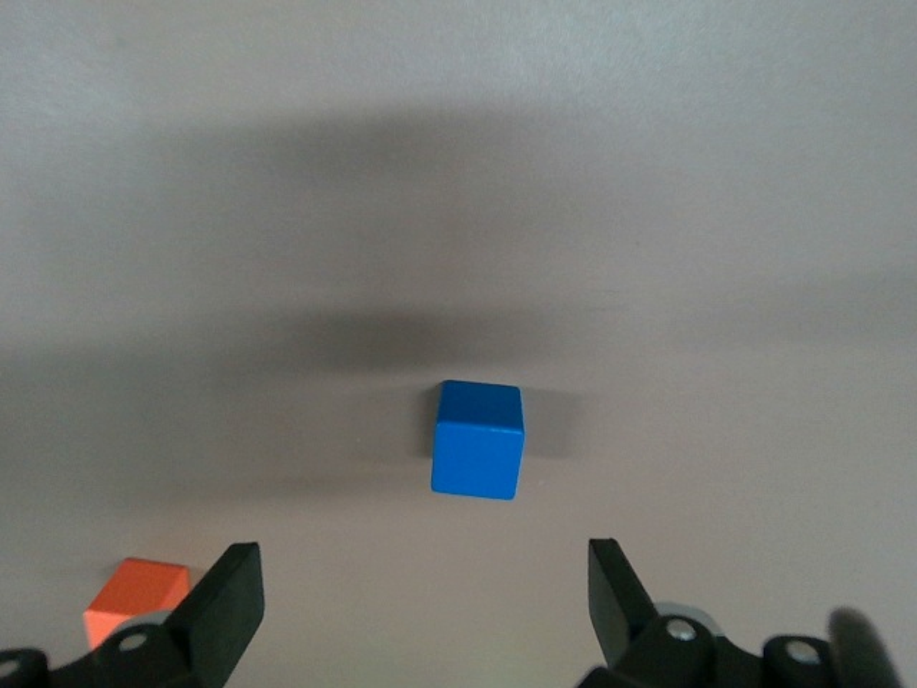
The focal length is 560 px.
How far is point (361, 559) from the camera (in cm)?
42.0
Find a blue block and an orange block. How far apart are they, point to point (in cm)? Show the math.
Blue block: at (479, 440), depth ≈ 31.2 cm
Orange block: at (145, 586), depth ≈ 40.9 cm
Gap in the image plane ≈ 27.6 cm
Depth gap = 40.9 - 31.2 = 9.7 cm
Straight-line distance = √(gap in the image plane² + depth gap²) = √(27.6² + 9.7²) = 29.3 cm
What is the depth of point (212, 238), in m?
0.320
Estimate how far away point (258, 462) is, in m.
0.386
